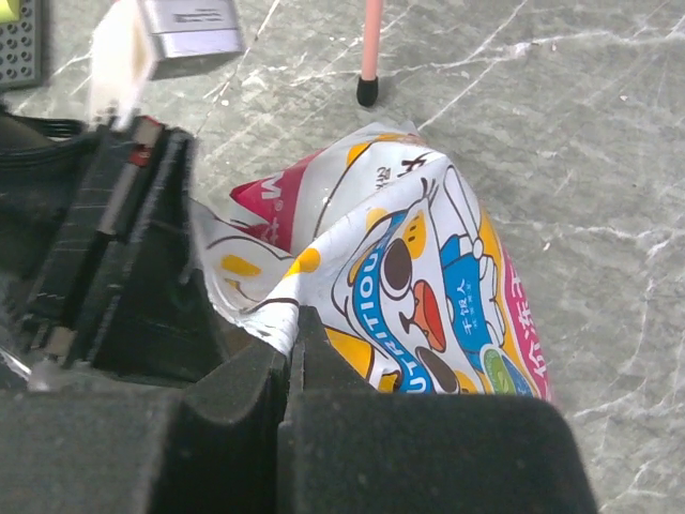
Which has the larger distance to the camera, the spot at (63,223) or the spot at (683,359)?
the spot at (683,359)

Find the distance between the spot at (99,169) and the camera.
about 15.8cm

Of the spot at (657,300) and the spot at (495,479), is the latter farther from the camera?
no

